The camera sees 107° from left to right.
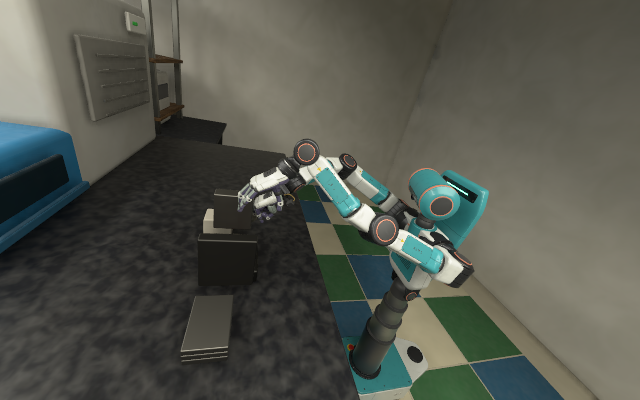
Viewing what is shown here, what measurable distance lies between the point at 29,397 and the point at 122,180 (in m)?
1.15

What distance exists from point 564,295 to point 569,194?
850mm

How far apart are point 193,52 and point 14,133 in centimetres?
274.9

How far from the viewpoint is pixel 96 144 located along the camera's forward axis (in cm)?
128.8

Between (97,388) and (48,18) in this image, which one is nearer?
(97,388)

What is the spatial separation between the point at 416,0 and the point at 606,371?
173.85 inches

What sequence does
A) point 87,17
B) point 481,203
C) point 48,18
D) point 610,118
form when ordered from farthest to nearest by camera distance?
point 610,118 > point 87,17 > point 48,18 > point 481,203

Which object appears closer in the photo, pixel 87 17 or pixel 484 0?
pixel 87 17

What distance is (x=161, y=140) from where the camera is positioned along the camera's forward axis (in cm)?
209.4

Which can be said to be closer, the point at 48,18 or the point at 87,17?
the point at 48,18

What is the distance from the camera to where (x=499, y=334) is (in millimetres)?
2117

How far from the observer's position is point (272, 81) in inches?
135.37

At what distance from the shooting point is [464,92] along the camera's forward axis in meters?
3.13

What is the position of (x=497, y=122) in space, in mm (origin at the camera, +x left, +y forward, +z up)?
(-1987, 2674, 868)

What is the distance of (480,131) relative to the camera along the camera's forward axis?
2.86 metres

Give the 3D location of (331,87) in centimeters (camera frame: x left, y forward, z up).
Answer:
(-17.6, 365.4, 172.1)

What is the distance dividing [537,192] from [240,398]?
2844mm

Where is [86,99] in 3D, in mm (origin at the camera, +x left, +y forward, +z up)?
(1137, 1164, 490)

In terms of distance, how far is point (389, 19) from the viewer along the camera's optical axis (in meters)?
3.39

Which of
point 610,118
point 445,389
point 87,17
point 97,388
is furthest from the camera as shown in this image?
point 610,118

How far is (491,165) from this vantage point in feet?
8.85

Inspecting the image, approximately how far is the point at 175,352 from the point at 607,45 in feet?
11.04

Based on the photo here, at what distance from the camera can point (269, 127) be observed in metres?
3.74
